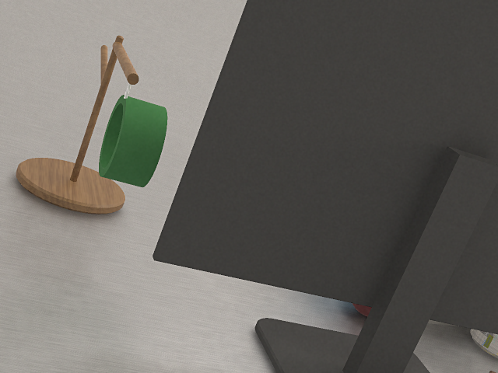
Question: Checking: how far is the spot at (274, 113) from my camera right now? No need to be exact. Tell me briefly.
Answer: About 0.7 m.

Question: What's the distance from my viewpoint to the spot at (239, 176)? No need to be exact. Tell me briefly.
Answer: The depth is 0.8 m.

Question: Is the gap between the camera and the spot at (22, 77) smaller than 0.85 m?
Answer: No

Question: From the camera, how far is the spot at (282, 252)? No need to be exact. Tell me briefly.
Answer: 0.8 m, roughly.

Question: the depth at the spot at (100, 116)? No need to be exact. Tell me briefly.
Answer: It's 1.5 m away.

Question: Where along the depth axis is the spot at (164, 34), counting from the camera? No need to be exact. Tell me briefly.
Answer: About 2.7 m from the camera.

Question: Given 2 m, is the spot at (203, 43) nearer the camera than that?
Answer: No

Question: Tell me how far it is between the spot at (282, 252) and the spot at (22, 77). No need to be exact. Tell me briefly.
Answer: Approximately 0.9 m.

